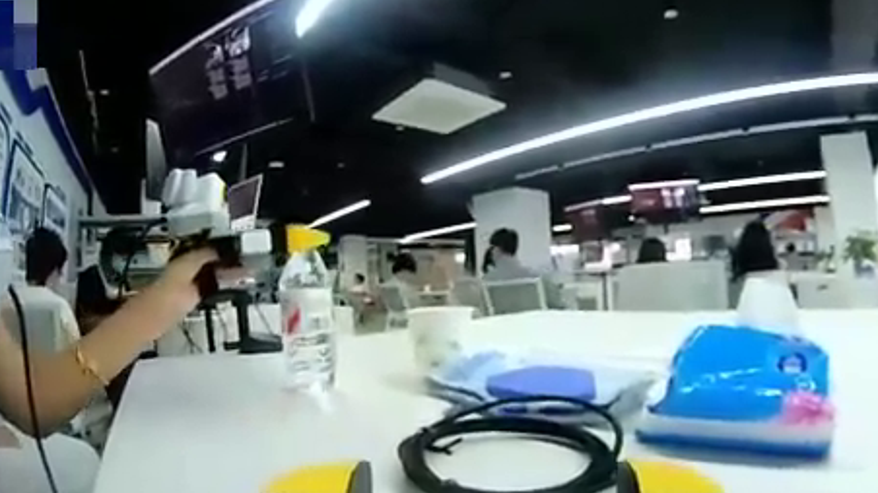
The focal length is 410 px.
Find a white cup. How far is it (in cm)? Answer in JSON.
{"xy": [438, 328], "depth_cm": 43.4}
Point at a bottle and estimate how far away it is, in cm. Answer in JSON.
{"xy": [307, 319], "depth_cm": 42.1}
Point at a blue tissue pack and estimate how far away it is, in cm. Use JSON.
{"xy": [744, 391], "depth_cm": 20.6}
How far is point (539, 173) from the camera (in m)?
5.469
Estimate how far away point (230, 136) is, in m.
0.902
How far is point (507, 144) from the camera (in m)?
4.891
